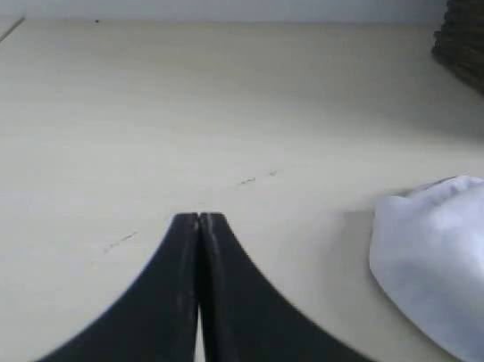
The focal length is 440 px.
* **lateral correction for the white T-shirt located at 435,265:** right
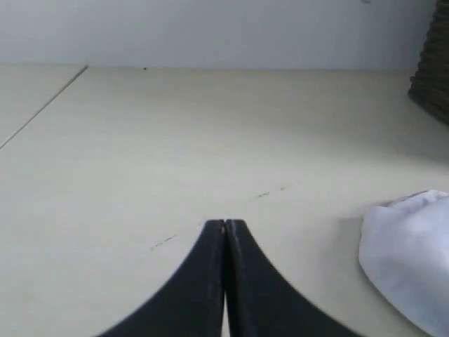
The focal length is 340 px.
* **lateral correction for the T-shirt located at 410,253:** right
